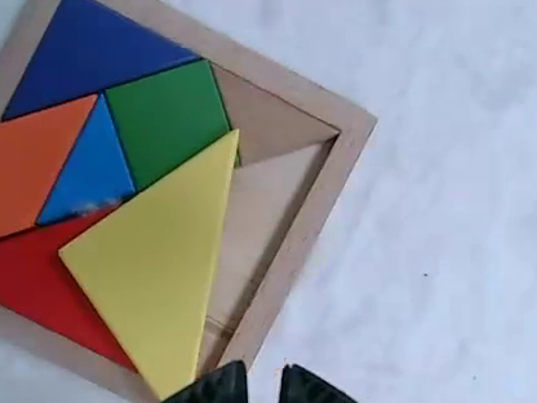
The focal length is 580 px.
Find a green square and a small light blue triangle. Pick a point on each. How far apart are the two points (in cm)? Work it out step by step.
Green square: at (167, 115), depth ≈ 19.1 cm
Small light blue triangle: at (96, 173), depth ≈ 18.9 cm
Gap in the image plane ≈ 3.0 cm
Depth gap = 19.1 − 18.9 = 0.2 cm
Straight-line distance = √(gap in the image plane² + depth gap²) = √(3.0² + 0.2²) = 3.0 cm
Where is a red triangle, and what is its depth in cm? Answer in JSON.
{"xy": [25, 277], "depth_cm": 19.0}
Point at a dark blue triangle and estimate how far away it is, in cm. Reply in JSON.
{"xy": [83, 51], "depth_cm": 19.0}
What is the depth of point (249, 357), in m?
0.207
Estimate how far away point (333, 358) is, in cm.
20.9
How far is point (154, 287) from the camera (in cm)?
19.2
